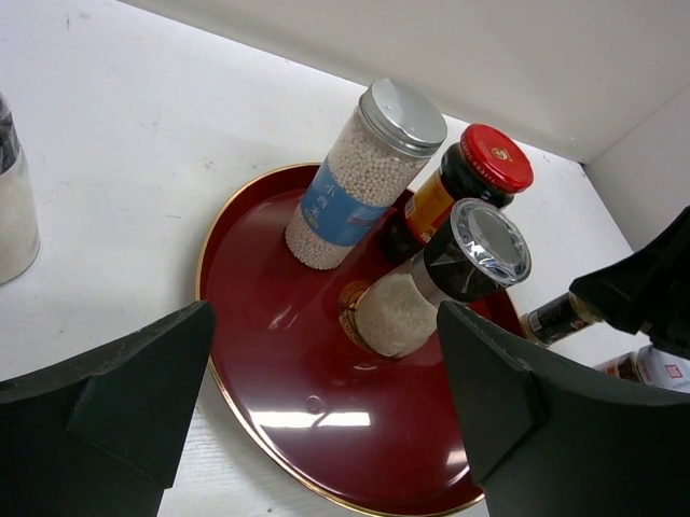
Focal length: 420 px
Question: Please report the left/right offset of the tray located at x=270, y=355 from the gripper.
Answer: From here, 0.042 meters to the left.

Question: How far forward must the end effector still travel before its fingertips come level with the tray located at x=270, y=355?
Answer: Around 0.057 meters to go.

